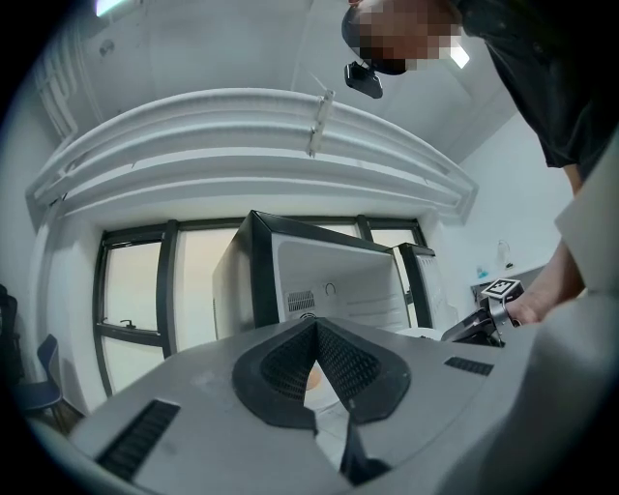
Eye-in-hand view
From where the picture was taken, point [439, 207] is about 152.1 centimeters away.
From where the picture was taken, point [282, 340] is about 7.6 centimeters away.
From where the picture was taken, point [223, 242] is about 102.5 centimeters away.
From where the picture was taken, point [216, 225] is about 102.2 centimeters away.
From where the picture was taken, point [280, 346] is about 7.1 centimeters away.
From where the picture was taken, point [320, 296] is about 43.2 centimeters away.
